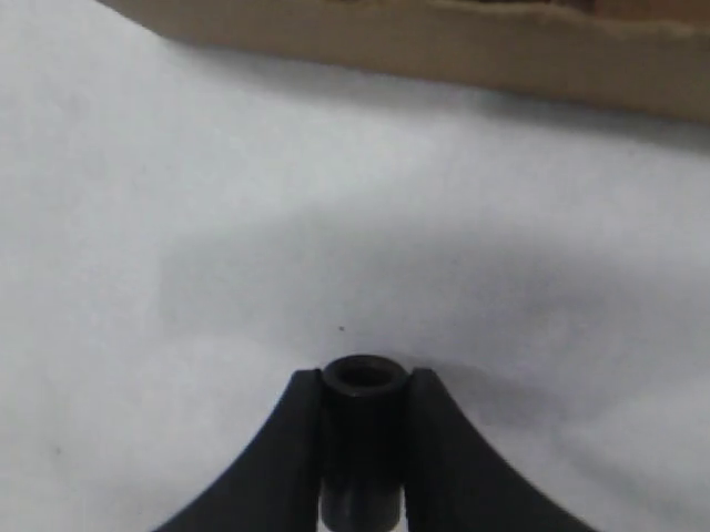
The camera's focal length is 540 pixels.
From the lens, the point at [245, 307] is about 6 inches away.
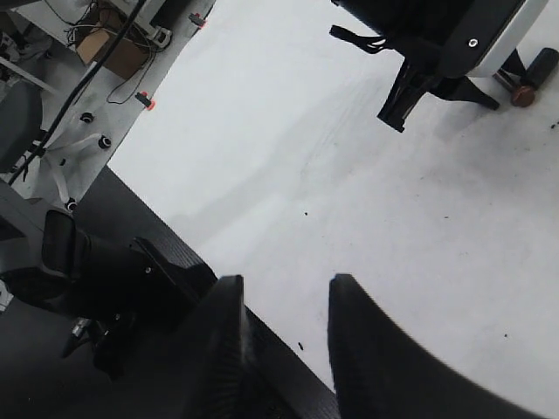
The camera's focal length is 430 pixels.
From the lens, the point at [110, 211] is about 27 inches away.
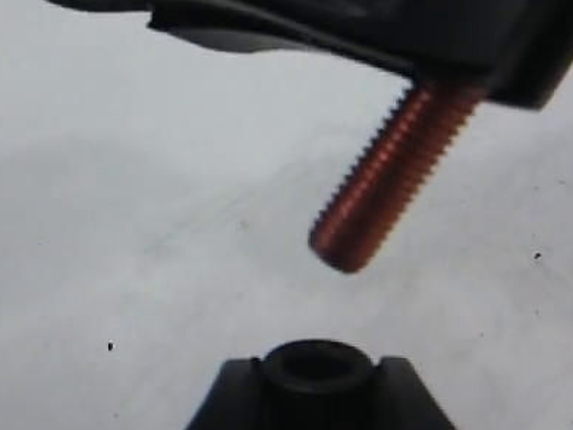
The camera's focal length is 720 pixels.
From the lens, the point at [100, 250] is about 15 inches away.
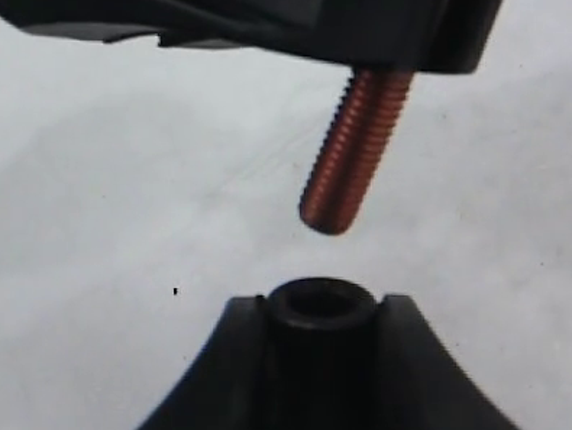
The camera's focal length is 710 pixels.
From the lens, the point at [532, 359] is about 11 inches away.
